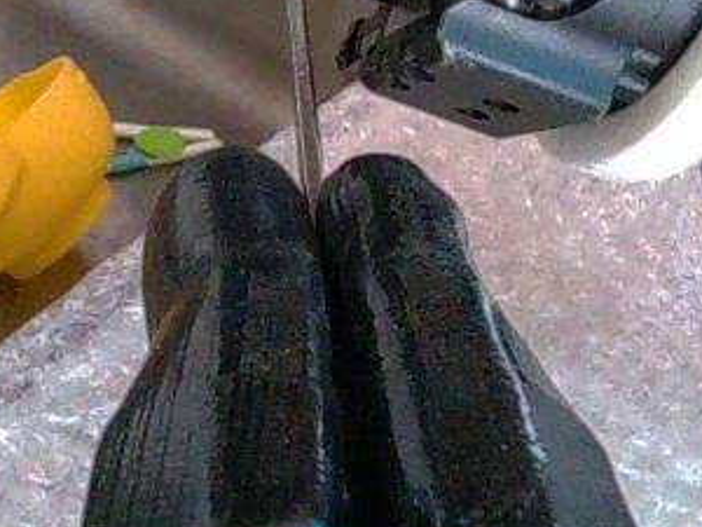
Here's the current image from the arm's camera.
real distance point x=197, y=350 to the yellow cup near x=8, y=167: 32.3 centimetres
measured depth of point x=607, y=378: 22.6 centimetres
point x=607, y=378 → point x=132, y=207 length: 28.9 centimetres
